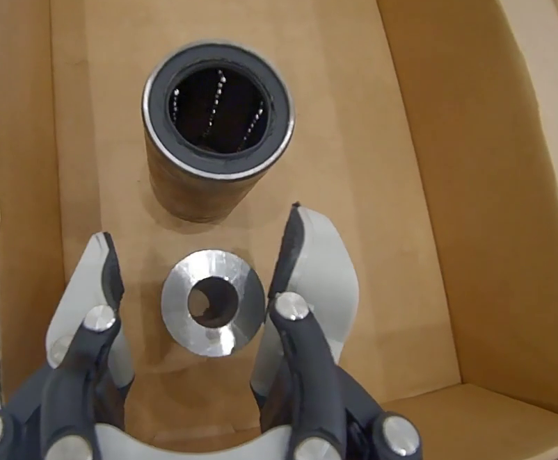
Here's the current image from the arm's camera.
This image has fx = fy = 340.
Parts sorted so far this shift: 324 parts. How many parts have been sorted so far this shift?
324 parts
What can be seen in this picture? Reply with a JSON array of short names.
["cardboard box", "metal cylinder with a dark ring and rows of small balls inside", "shiny metal ring", "robot gripper"]
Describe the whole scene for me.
A two-fingered gripper reaches down into an open cardboard box. A shiny metal ring with a hole in the middle sits between its fingers. Beyond it stands a taller hollow metal cylinder with a dark rim and rows of small shiny balls inside.
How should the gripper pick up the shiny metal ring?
Close the two fingers gently on opposite sides of its outer edge, then lift it straight up.
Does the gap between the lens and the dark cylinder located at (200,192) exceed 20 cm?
No.
